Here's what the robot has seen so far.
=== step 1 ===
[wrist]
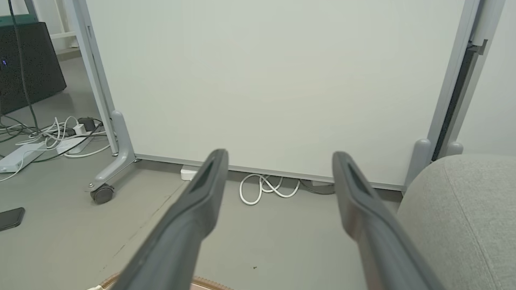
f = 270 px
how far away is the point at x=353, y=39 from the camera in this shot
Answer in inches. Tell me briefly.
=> Maybe 24.0 in.
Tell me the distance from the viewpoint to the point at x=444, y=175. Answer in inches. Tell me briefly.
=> About 15.3 in from the camera.
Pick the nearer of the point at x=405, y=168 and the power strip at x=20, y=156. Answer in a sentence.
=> The point at x=405, y=168 is the nearer one.
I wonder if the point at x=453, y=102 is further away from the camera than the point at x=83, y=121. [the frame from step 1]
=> no
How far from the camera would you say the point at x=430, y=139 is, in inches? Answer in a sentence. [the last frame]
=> It's roughly 26.4 in from the lens.
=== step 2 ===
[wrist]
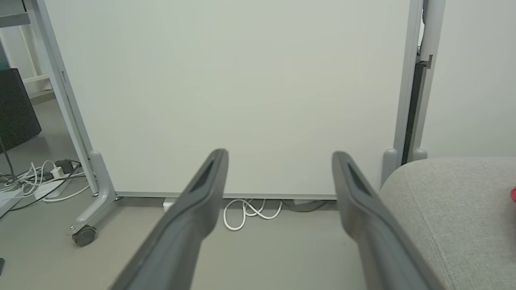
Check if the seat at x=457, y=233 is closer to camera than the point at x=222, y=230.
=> yes
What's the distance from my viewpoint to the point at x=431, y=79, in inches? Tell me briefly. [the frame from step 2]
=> Estimated at 24.9 in.
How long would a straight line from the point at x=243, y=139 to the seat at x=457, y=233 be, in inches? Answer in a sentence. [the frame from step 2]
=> The distance is about 23.7 in.
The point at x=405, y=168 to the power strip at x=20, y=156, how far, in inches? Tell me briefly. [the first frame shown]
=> Best guess: 57.6 in.
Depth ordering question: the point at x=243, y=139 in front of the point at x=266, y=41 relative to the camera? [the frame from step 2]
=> no
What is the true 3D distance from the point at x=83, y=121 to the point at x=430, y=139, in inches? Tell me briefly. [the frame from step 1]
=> approx 56.5 in
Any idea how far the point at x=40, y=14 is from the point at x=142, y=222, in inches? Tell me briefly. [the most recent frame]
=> Estimated: 29.0 in.
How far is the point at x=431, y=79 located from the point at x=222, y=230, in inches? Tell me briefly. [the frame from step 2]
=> About 29.4 in apart.
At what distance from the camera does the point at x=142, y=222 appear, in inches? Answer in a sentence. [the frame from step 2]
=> I'd say 37.3 in.
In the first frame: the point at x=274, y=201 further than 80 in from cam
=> no
